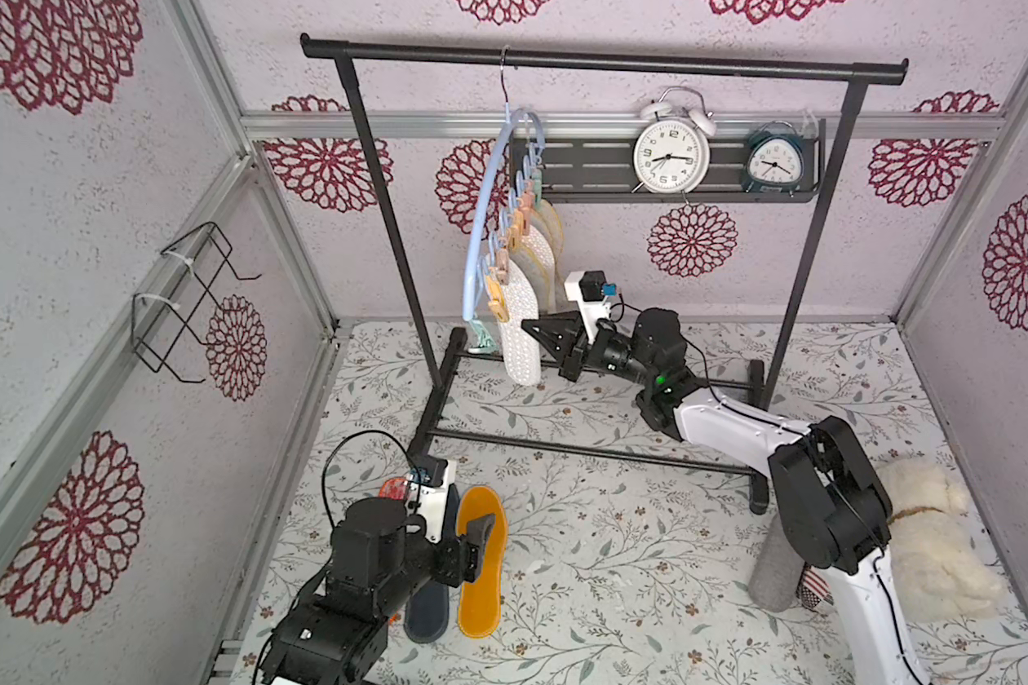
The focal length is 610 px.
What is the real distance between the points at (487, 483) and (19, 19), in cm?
77.5
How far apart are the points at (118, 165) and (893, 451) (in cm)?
119.5
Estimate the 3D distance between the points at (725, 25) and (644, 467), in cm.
67.6
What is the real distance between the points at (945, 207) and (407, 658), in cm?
114.7
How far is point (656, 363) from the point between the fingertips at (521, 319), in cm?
20.4
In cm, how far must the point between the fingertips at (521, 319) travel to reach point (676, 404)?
24.9
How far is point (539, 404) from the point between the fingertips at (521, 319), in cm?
29.3
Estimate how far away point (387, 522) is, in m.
0.569
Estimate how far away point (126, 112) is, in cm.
73.5
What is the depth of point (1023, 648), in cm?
84.0
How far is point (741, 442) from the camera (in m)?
0.667
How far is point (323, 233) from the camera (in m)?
1.113
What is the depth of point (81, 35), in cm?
66.7
